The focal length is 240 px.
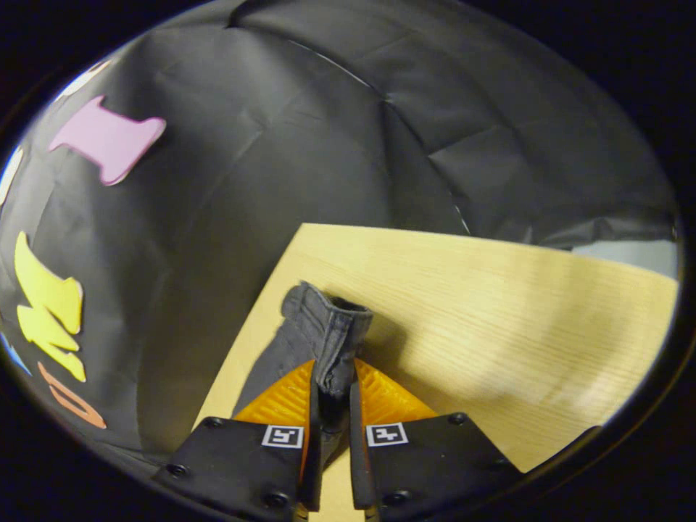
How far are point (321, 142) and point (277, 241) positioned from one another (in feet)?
0.835

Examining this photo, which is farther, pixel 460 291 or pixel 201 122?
pixel 201 122

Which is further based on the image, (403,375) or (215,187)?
(215,187)

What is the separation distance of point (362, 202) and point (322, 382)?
0.455 m

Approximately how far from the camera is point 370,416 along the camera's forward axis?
0.249ft

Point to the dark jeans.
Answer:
(323, 340)

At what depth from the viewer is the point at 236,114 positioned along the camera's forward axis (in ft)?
1.097

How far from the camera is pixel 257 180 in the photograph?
39.9cm

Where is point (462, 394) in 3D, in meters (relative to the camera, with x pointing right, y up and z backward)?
(0.063, -0.080, -0.093)

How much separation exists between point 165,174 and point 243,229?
0.661 ft

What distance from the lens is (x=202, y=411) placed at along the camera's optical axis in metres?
0.389

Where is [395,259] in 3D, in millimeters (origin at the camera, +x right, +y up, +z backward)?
(40, 2, -194)

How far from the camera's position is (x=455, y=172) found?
576 millimetres

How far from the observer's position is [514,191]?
538 mm

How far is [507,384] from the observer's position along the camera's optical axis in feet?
0.257

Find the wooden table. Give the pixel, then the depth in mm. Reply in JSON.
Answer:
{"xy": [503, 305], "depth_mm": 104}

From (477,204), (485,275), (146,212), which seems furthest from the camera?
(477,204)

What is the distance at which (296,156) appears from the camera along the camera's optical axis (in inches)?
16.45
